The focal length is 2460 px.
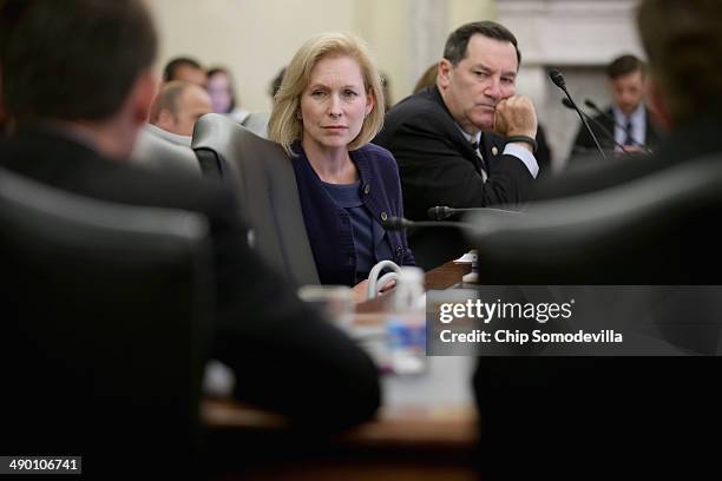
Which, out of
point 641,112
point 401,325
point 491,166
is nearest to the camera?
point 401,325

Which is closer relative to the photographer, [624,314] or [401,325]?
[624,314]

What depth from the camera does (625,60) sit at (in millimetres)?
13750

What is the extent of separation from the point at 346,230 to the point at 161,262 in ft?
13.8

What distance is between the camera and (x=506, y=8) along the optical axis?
16.2 m

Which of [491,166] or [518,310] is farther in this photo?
[491,166]

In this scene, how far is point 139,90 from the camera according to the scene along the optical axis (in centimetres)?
313

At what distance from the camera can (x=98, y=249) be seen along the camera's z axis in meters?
2.73

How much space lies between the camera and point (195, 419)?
2852 mm

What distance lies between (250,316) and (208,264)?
0.26 meters

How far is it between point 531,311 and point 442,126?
18.5 feet

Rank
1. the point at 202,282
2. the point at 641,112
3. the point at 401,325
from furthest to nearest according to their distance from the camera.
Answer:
the point at 641,112, the point at 401,325, the point at 202,282

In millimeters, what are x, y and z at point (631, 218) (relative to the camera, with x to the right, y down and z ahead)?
(312, -25, 2839)

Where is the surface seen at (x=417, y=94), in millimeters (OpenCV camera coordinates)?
(211, -549, 9281)

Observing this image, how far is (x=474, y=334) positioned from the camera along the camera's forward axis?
3.66 meters

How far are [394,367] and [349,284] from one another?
11.0 ft

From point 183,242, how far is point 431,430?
52cm

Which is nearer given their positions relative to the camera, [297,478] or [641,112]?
[297,478]

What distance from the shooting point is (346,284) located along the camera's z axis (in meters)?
6.92

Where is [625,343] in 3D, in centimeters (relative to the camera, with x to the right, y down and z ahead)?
(33, 13, 304)

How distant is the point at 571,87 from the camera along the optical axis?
16.5 m

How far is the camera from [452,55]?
9220mm

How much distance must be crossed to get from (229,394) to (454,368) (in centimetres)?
47
